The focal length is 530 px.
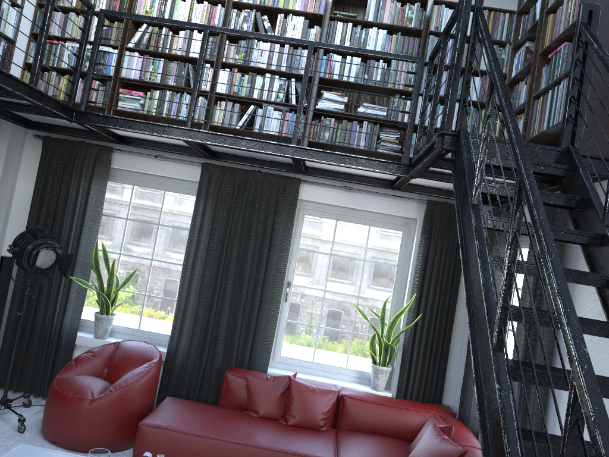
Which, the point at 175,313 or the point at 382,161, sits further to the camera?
the point at 175,313

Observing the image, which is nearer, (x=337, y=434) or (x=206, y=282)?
(x=337, y=434)

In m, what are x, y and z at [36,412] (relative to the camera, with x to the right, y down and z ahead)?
(-2.28, 1.74, 4.48)

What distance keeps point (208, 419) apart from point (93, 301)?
185 centimetres

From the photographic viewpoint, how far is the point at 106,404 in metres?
3.93

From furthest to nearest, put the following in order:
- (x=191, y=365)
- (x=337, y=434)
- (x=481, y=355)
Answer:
1. (x=191, y=365)
2. (x=337, y=434)
3. (x=481, y=355)

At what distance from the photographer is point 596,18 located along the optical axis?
2.85 m

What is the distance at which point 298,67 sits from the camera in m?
4.76

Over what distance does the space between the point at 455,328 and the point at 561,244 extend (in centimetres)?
184

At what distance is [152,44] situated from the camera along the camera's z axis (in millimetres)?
4828

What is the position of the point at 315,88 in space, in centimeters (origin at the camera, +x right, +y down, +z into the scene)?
(10, -112, 500)

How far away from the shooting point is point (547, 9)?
11.2 feet

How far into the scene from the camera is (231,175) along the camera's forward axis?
16.0ft

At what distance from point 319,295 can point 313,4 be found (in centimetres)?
268

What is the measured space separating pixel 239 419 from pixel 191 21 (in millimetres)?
3470

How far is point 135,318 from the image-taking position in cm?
506

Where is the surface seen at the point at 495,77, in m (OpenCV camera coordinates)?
(0.81, -0.55, 2.23)

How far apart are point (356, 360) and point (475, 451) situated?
1541 millimetres

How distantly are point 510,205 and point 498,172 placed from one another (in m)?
1.70

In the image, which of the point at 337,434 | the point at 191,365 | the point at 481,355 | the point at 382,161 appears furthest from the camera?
the point at 191,365

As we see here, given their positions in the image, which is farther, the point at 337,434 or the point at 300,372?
the point at 300,372

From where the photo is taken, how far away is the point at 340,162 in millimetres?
3999

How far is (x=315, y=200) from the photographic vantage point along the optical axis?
4917 millimetres
